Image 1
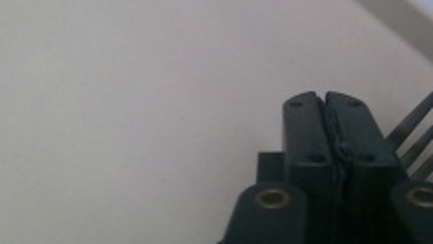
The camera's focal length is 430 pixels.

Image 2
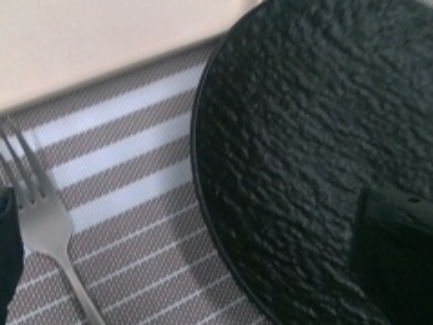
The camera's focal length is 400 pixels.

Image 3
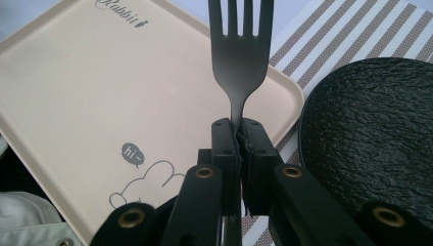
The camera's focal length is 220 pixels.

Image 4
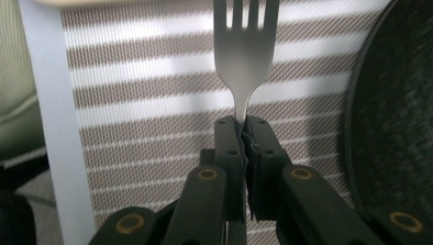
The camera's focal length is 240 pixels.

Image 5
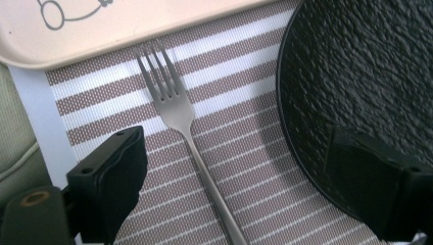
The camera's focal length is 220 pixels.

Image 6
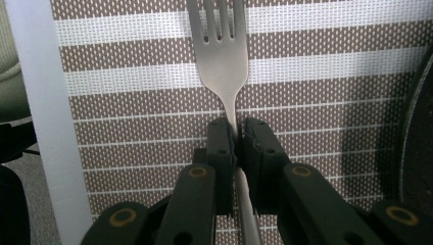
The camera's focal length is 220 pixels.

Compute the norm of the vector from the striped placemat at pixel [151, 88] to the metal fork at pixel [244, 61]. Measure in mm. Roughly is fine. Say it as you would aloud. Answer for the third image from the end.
sixty-two millimetres

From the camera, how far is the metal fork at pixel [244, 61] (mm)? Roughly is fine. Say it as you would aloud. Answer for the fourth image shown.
one hundred millimetres

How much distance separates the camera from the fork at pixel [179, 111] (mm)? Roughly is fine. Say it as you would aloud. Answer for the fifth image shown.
one hundred sixty-three millimetres

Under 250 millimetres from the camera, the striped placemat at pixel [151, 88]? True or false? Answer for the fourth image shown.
true

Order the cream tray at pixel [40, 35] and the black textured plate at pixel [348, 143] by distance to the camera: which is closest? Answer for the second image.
the cream tray

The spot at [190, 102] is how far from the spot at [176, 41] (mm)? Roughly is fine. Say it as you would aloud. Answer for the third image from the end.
thirty-six millimetres

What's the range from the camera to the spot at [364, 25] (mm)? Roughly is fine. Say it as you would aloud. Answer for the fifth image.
one hundred seventy-two millimetres

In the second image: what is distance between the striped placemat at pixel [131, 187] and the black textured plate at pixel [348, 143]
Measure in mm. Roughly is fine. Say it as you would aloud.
one hundred twenty-one millimetres

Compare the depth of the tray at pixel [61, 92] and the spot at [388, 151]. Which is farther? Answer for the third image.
the tray at pixel [61, 92]

